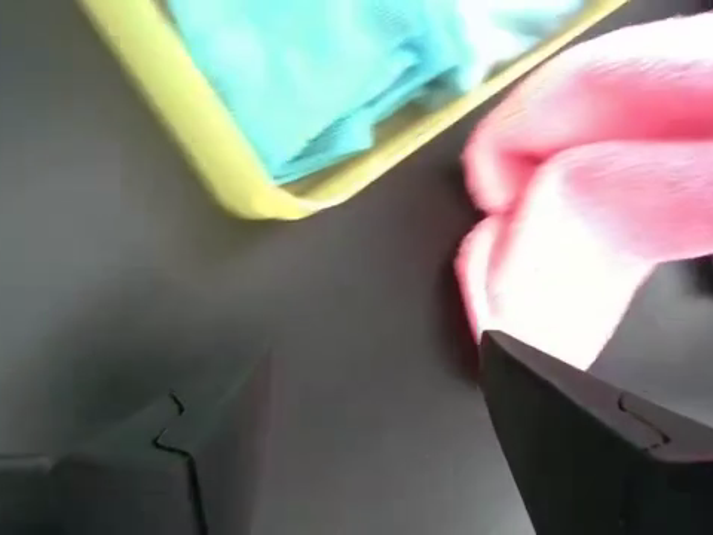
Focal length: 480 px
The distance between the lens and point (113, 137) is 18.0 cm.
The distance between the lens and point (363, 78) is 19.8 cm.
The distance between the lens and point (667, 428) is 6.5 cm.
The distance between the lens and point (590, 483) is 6.9 cm.
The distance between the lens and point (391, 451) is 22.0 cm.
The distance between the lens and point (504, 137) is 22.4 cm.
